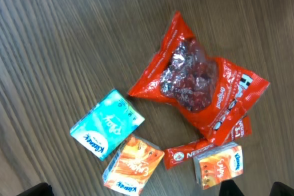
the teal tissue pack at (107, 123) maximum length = 2.8 inches
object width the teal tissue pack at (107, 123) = 2.0 inches
